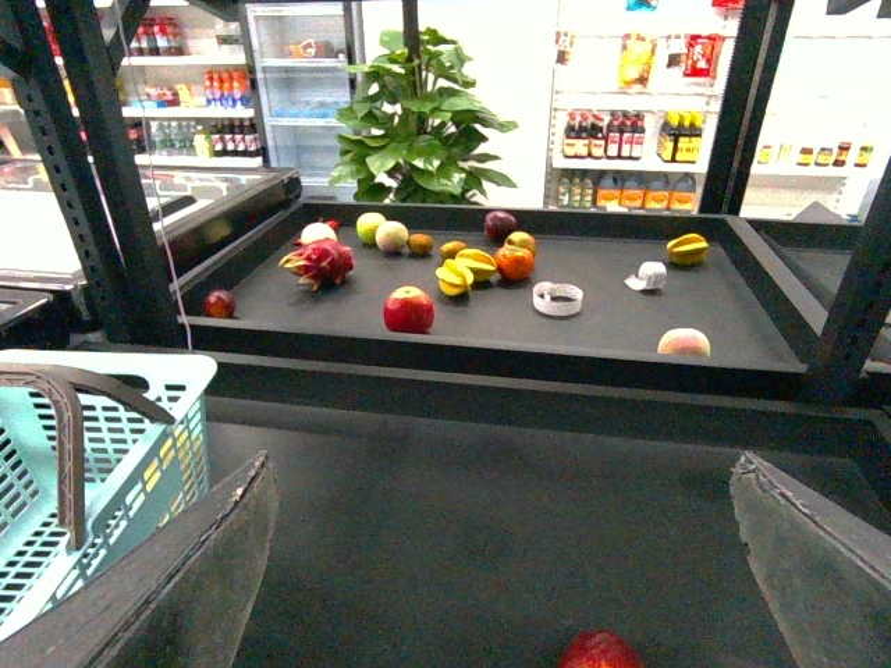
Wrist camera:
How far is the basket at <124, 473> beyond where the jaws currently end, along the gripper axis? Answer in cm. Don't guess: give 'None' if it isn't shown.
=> 24.2
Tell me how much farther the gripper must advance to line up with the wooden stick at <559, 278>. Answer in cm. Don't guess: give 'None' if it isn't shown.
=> None
